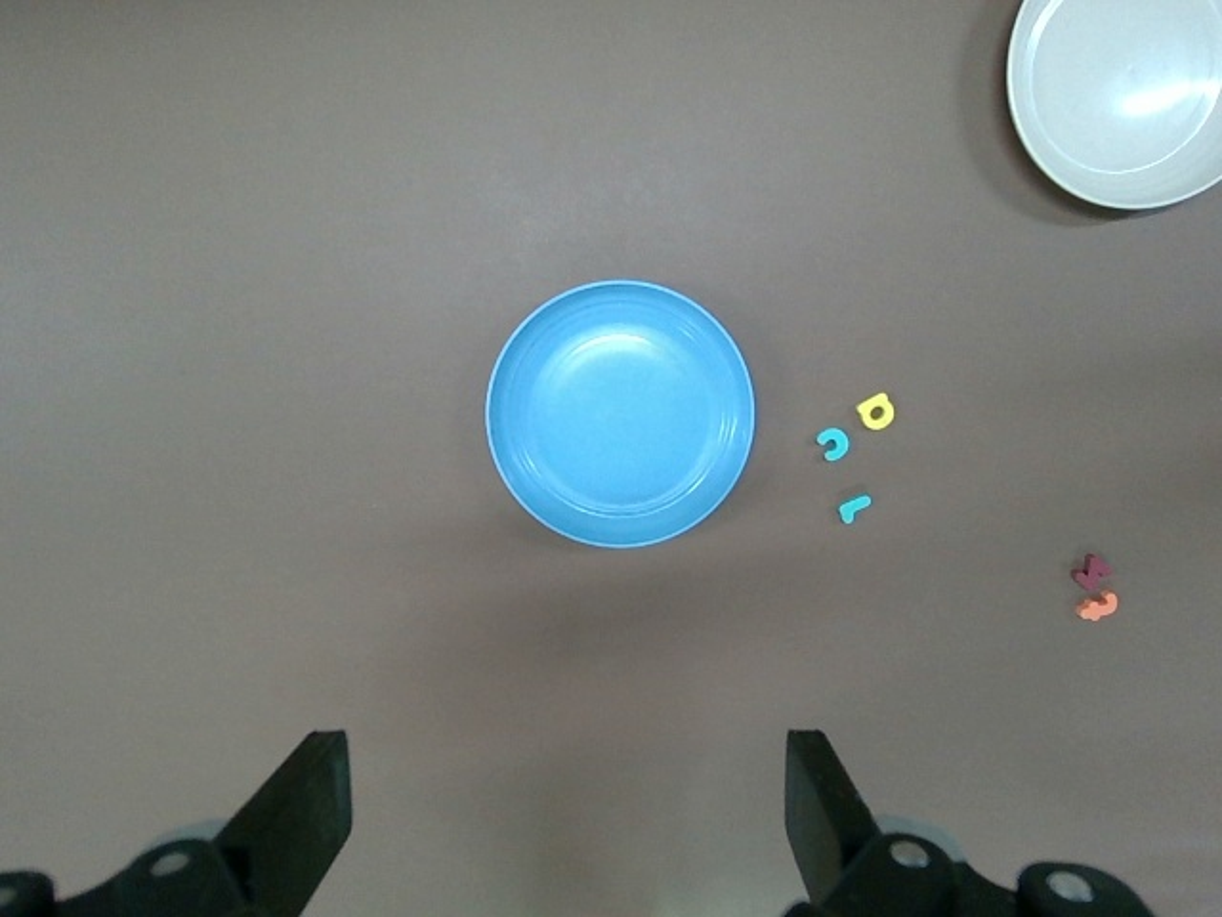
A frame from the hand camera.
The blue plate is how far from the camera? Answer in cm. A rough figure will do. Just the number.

56

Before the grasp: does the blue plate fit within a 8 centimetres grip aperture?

No

